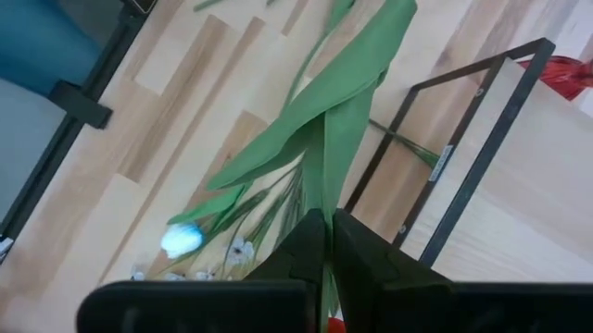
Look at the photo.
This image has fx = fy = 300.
### How far is the pale blue-white tulip from me, looking through this camera (cm)? A rough figure will do.
Around 33 cm.

### Is the pale blue-white tulip's width under 2 cm?
No.

